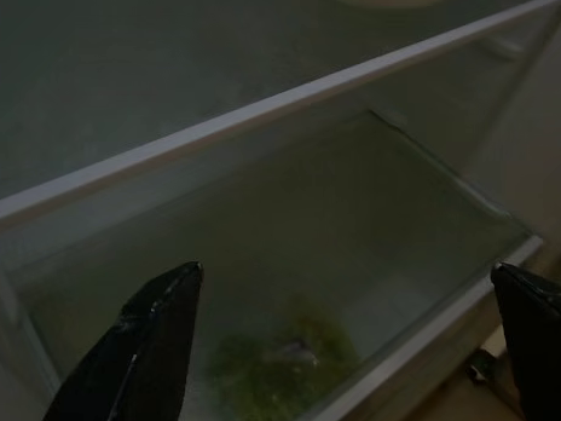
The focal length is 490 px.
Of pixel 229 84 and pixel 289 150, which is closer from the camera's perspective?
pixel 229 84

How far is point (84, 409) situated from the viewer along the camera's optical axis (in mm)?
68

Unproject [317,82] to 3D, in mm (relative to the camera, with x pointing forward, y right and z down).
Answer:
(238, 19, -62)

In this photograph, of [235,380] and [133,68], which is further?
[235,380]

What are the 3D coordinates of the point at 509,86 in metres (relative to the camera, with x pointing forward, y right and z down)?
(0.448, 0.218, -0.118)

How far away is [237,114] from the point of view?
21.6 cm

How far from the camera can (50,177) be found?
18.0cm

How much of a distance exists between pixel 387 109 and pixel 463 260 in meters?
0.22

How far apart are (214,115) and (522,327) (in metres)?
0.16

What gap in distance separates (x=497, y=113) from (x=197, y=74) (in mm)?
356

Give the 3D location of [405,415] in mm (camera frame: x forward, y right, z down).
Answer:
(655, 174, 283)

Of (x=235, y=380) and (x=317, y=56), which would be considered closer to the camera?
(x=317, y=56)

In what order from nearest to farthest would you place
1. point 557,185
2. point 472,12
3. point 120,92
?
1. point 120,92
2. point 472,12
3. point 557,185

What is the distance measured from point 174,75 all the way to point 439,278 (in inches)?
13.03

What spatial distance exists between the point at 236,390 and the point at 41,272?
18.6 centimetres

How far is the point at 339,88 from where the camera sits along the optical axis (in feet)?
0.80

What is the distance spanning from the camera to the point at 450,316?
0.42 m

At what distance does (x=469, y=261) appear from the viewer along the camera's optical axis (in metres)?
0.47

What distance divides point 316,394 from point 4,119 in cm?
28.3

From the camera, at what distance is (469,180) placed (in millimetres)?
541

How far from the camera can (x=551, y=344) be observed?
79mm

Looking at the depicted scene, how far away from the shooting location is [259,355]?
0.39 metres

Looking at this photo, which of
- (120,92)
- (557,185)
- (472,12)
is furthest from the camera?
(557,185)
